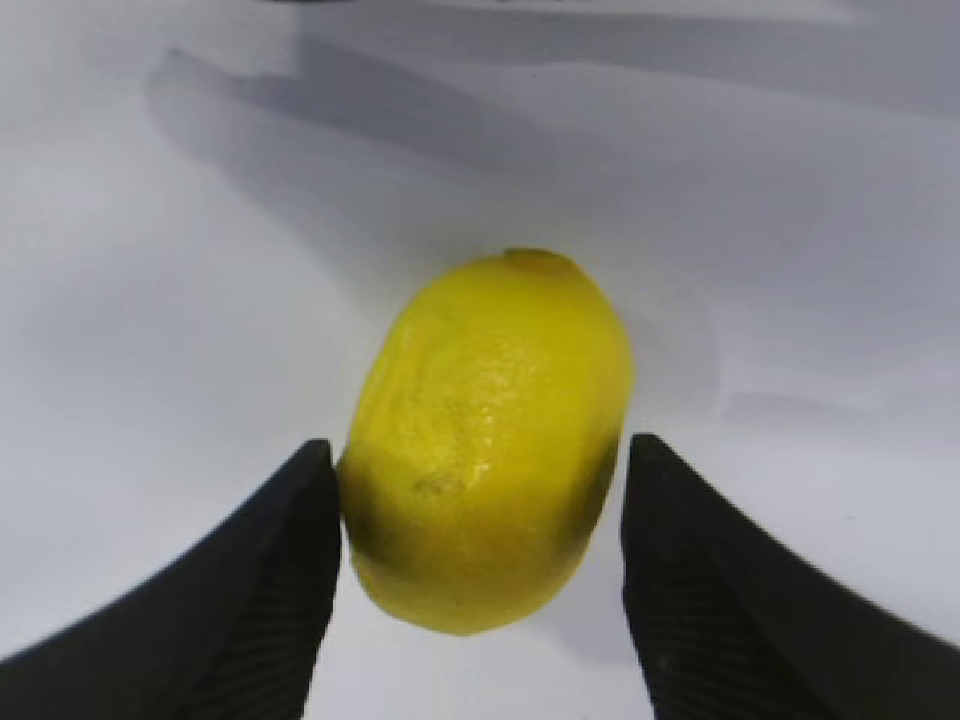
How much jaw opening does the lemon require?
4.4 cm
What does the lemon measure lengthwise?
7.0 cm
At what distance from the camera does the lemon appear?
11.1 cm
